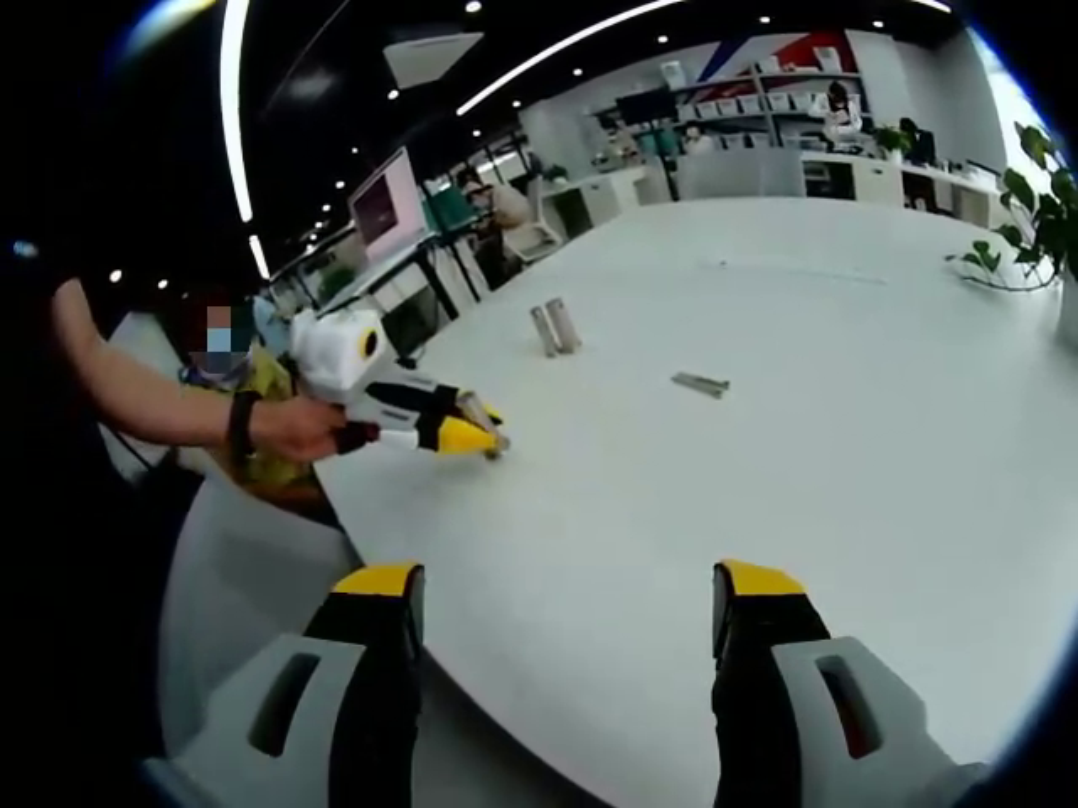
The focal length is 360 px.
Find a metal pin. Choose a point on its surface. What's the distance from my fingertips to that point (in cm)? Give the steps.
Where the fingertips would meet: pixel (567, 573), depth: about 12.5 cm
Metal pin: pixel (570, 344), depth: about 41.0 cm
Forward = object depth - fingertip depth = 41.0 - 12.5 = 28.5 cm
Right of the fingertips: about 1.1 cm
Down from the fingertips: about -13.9 cm
Total distance = sqrt(forward^2 + right^2 + down^2) = sqrt(28.5^2 + 1.1^2 + (-13.9)^2) = 31.7 cm
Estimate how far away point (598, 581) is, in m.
0.196
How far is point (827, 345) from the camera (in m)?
0.265
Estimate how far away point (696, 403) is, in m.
0.281
